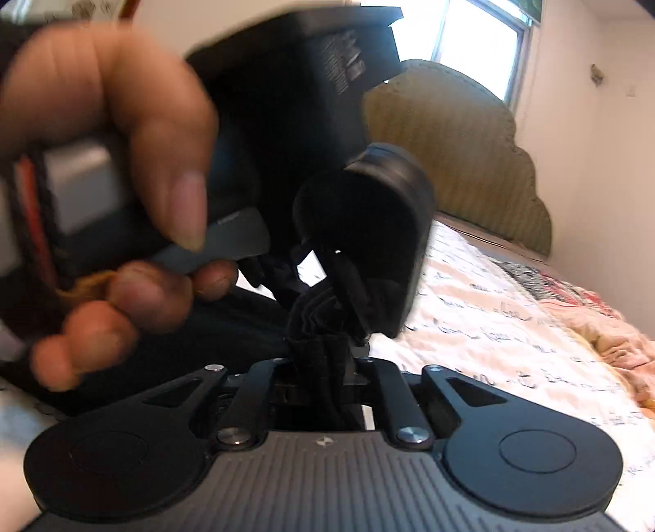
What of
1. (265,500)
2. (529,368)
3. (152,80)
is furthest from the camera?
(529,368)

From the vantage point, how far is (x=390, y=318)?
5.14 inches

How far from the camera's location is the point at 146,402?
0.212ft

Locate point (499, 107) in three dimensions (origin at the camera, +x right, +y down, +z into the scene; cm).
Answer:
(99.2, -95.1, 134.3)

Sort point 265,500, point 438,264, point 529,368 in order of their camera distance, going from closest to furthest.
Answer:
1. point 265,500
2. point 529,368
3. point 438,264

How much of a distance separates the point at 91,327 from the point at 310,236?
8.7 centimetres

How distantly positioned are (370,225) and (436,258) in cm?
39.4

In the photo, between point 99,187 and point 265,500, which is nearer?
point 265,500

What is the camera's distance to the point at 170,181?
0.075m

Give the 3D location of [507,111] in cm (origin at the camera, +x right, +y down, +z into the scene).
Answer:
(105.1, -94.5, 135.5)

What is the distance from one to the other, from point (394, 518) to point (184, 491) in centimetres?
3.5

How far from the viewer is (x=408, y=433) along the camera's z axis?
5.7 centimetres

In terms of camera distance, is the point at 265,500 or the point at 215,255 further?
the point at 215,255

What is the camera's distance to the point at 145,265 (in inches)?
3.51

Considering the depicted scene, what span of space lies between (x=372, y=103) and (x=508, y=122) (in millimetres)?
834

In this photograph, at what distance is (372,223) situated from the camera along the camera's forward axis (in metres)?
0.103

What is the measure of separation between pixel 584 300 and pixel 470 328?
34.04 inches

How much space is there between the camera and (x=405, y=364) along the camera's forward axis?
211 millimetres

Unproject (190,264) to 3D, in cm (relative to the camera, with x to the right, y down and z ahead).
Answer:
(-5.2, -0.4, 11.0)

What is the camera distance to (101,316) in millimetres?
73

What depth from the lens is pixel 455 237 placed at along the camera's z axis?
2.403ft

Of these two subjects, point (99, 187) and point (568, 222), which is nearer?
point (99, 187)

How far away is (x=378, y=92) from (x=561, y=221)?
60.54 inches
